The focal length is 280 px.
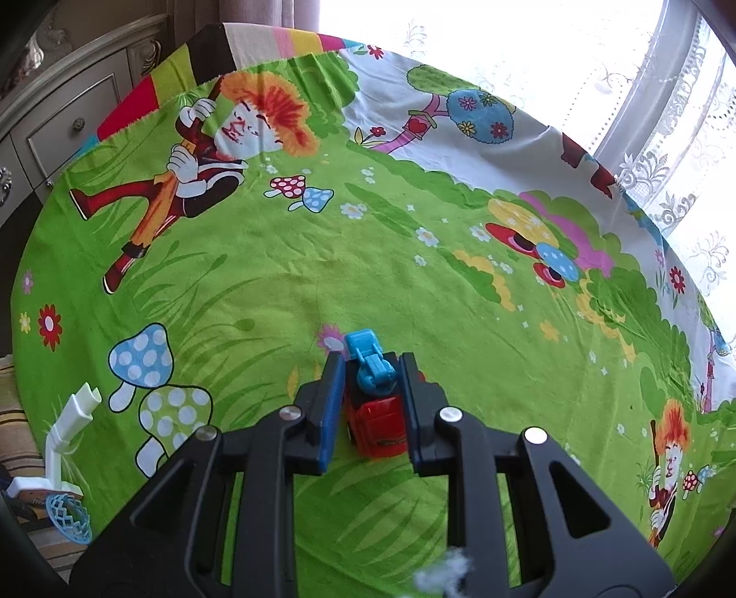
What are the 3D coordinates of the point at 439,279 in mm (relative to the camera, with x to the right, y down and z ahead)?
(48, -5, 200)

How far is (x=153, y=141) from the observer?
176mm

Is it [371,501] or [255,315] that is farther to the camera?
[255,315]

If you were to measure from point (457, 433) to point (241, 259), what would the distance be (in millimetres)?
172

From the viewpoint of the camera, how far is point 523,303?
0.664ft

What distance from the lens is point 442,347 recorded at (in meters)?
0.171

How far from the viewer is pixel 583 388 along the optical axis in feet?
0.547

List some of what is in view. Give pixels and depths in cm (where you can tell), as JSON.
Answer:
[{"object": "red toy car", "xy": [377, 423], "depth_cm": 11.2}, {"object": "grey drawer cabinet", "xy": [69, 119]}]

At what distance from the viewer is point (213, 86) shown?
0.634 ft

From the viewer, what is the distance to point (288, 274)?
7.12 inches

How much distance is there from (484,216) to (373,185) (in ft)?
0.362

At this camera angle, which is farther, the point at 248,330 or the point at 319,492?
the point at 248,330

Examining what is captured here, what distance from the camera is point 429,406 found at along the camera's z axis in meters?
0.085

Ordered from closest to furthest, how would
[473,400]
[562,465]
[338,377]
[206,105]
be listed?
1. [562,465]
2. [338,377]
3. [473,400]
4. [206,105]

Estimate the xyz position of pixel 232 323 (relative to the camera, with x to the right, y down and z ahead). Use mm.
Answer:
(-85, 23, 156)

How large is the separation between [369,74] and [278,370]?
38.6 cm

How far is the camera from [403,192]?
251mm

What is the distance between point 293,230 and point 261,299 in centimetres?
6.3
